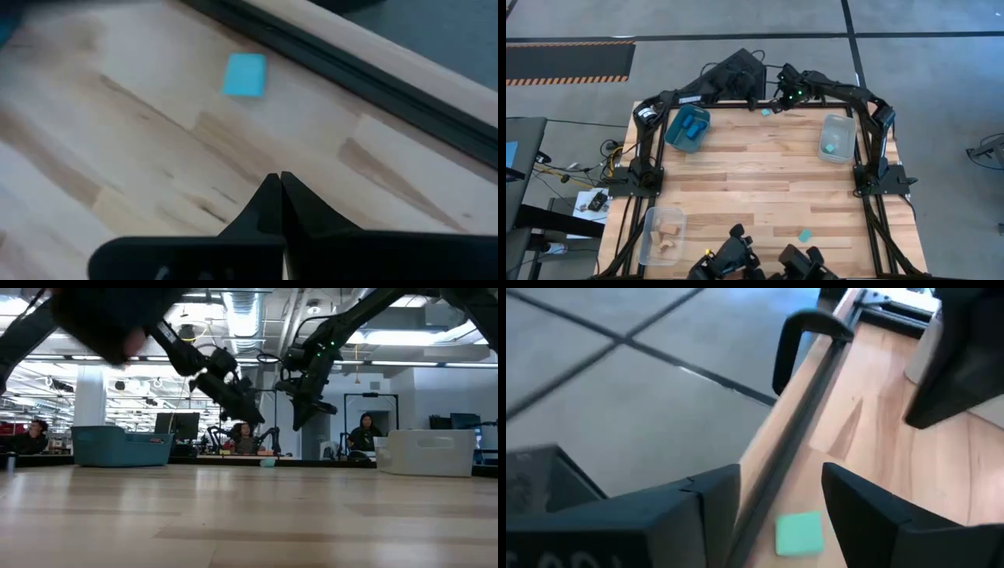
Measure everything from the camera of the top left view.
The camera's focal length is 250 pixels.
- Planning a pinch grasp on the block seen at 245,75: how wide is it (m)? Number only.
= 0.032
- Estimate the camera's range to the block seen at 245,75. Answer in m. Number only.
= 0.195
